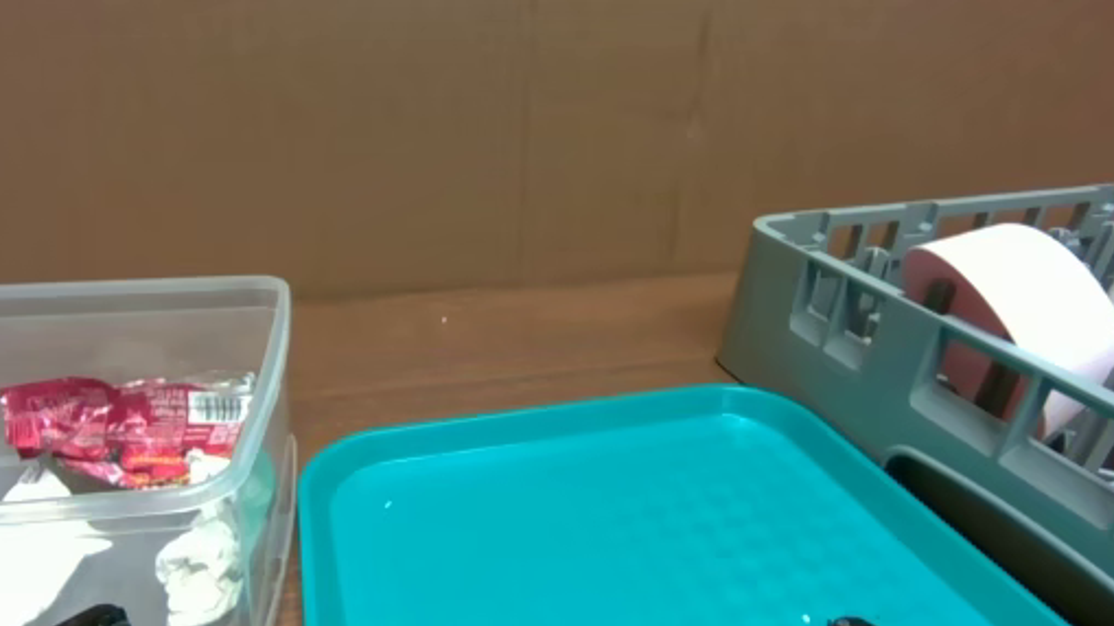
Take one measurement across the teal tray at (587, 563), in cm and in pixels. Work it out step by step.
Actual size ≈ 31.0 cm
Opposite edges: (305, 592), (1012, 580)
Size in the image = sqrt((1012 - 305)^2 + (592 - 580)^2) = 707 px
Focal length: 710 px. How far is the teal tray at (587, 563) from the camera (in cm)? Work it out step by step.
Distance from the camera = focal length * actual size / size in the image = 710 * 31.0 / 707 = 31.1 cm
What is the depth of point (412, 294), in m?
0.621
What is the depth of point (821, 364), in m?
0.422
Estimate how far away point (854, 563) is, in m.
0.335
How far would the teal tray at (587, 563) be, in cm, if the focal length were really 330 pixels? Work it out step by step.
Distance from the camera = focal length * actual size / size in the image = 330 * 31.0 / 707 = 14.5 cm
